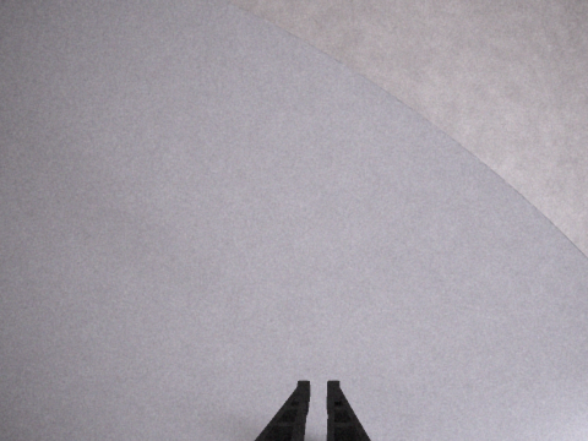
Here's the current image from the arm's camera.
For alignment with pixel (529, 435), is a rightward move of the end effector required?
yep
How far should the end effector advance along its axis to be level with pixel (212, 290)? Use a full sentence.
In the pointing direction, the distance still to close between the jaws and pixel (212, 290) is 5.5 cm.
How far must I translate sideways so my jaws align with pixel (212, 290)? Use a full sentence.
The off-center distance of pixel (212, 290) from the gripper centerline is 7.6 cm left.
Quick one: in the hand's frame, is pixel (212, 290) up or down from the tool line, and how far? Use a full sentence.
The vertical component of pixel (212, 290)'s offset from the gripper axis, in the wrist image, is 3.8 cm up.
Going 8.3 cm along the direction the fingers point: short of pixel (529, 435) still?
nope
